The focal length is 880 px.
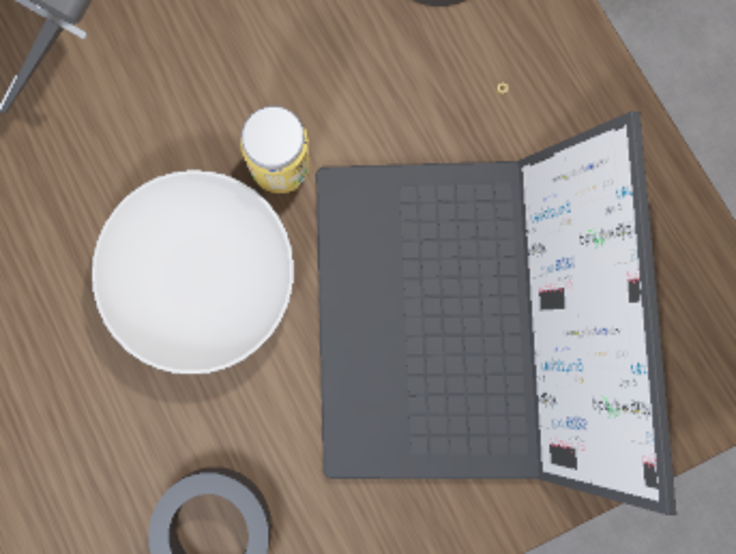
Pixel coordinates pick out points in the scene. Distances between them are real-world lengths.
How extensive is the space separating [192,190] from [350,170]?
0.16 meters

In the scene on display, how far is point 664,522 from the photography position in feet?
6.04

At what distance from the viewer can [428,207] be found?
0.90 m

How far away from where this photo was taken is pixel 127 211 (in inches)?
33.69

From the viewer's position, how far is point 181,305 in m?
0.89

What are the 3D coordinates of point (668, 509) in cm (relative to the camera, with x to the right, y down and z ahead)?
(22.0, 17.1, 70.8)

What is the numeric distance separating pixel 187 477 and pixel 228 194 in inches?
10.90

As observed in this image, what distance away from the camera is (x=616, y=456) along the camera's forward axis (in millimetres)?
766

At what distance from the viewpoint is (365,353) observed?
0.89 metres

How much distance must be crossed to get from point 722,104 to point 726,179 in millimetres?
159

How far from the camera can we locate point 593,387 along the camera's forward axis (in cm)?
79.5

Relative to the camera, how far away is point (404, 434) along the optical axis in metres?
0.88

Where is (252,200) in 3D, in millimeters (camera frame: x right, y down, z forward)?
(-115, -76, 864)

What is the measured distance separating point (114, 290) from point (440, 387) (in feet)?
1.10

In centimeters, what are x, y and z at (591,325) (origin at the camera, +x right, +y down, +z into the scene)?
(18.9, 3.9, 79.5)

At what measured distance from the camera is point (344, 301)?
0.89 m
